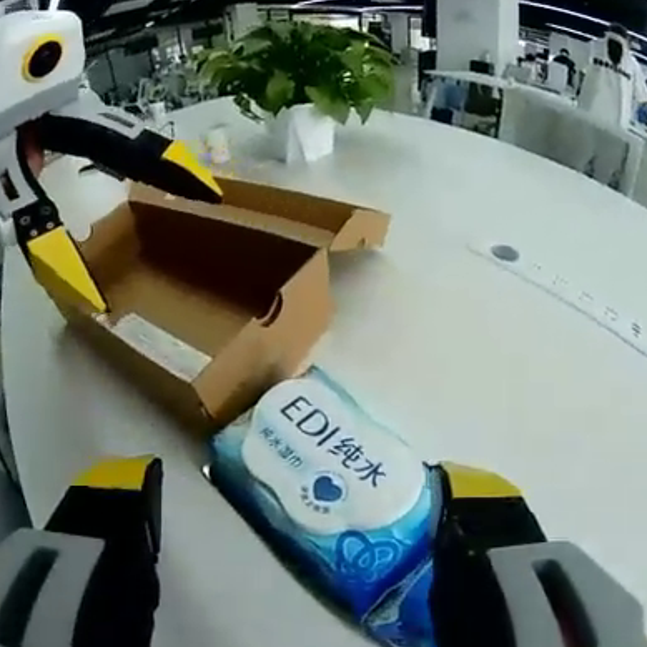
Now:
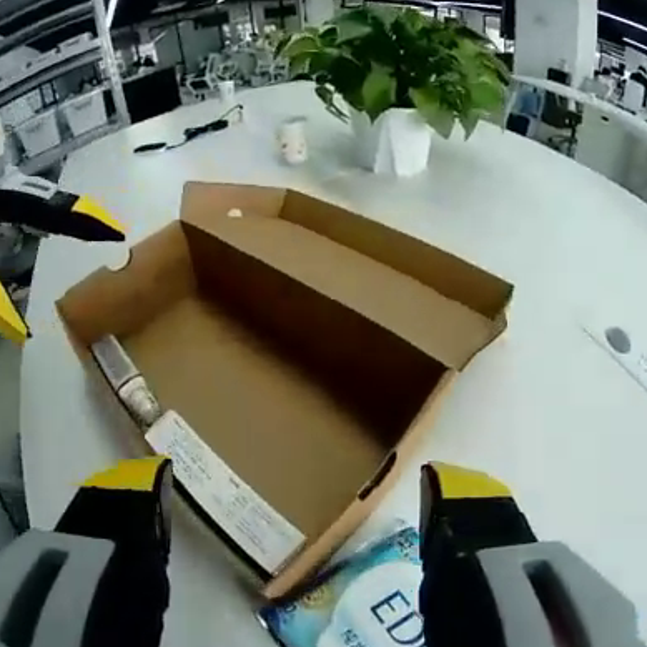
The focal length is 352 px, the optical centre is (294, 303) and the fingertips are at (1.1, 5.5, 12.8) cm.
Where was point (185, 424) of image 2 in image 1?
[140, 317]
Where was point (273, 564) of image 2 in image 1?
[192, 376]
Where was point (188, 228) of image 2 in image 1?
[135, 205]
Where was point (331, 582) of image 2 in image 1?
[251, 404]
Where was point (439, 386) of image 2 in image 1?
[313, 258]
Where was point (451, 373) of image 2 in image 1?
[322, 250]
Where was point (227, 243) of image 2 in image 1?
[165, 208]
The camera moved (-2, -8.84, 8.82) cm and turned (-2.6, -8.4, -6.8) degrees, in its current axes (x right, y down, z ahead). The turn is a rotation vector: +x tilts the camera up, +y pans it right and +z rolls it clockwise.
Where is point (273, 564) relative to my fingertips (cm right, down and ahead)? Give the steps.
Match in image 1: (192, 376)
Lens distortion: too large to triangulate
Depth by eye ~ 13.7 cm
Right of the camera ~ -1.0 cm
Down from the camera ~ 12.8 cm
Offset = (right, down, depth) - fingertips = (-1.0, 12.8, 13.7) - (1.1, 5.5, 12.8) = (-2.1, 7.3, 0.9) cm
Between the fingers? no
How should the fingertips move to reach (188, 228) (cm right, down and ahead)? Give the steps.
Match in image 1: (135, 205)
Lens distortion: too large to triangulate
Depth by eye ~ 33.3 cm
Right of the camera ~ -10.5 cm
Down from the camera ~ -7.4 cm
Offset = (right, down, depth) - fingertips = (-10.5, -7.4, 33.3) - (1.1, 5.5, 12.8) = (-11.6, -12.9, 20.5) cm
Between the fingers? no
